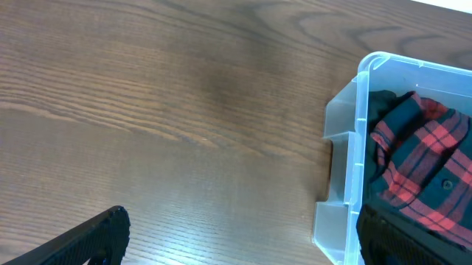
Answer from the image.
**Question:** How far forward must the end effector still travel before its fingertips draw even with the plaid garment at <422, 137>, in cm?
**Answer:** About 19.3cm.

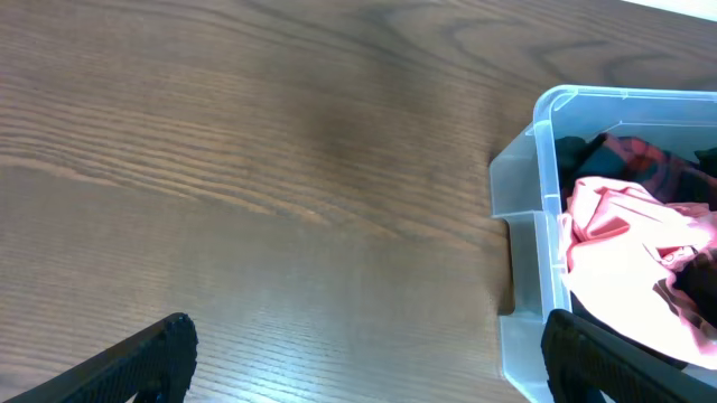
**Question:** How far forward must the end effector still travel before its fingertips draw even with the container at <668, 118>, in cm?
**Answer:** About 23.8cm.

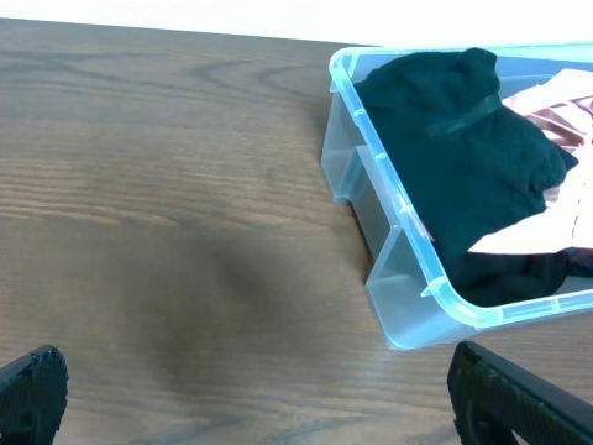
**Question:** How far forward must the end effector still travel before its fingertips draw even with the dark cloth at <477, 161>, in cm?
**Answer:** About 22.7cm.

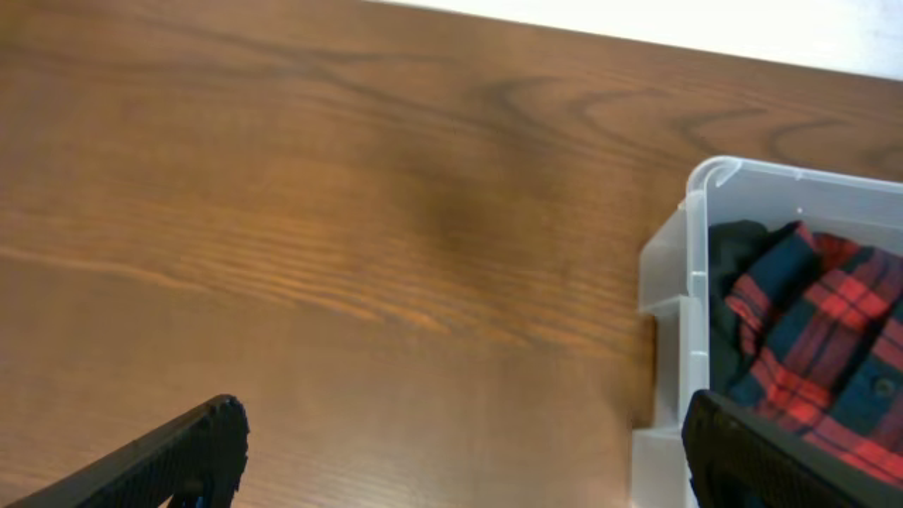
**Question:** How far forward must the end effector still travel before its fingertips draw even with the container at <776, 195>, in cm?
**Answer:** About 23.8cm.

